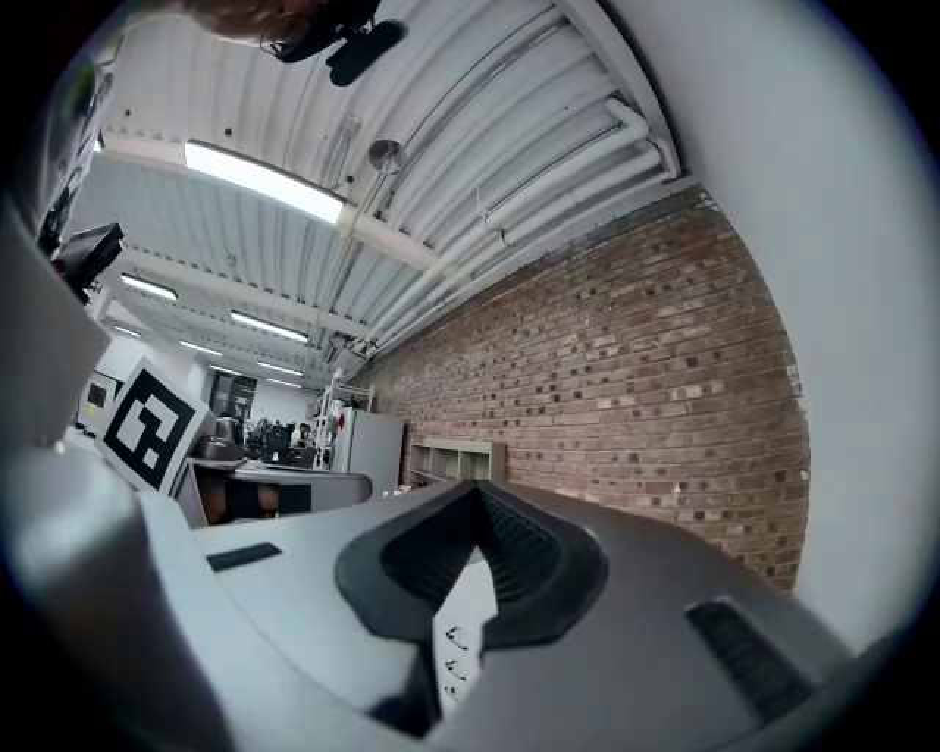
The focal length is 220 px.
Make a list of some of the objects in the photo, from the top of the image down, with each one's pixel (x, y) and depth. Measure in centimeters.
1. white metal rack: [323, 439]; 248.9 cm
2. white cabinet: [367, 444]; 179.2 cm
3. grey cubby shelf: [432, 458]; 147.1 cm

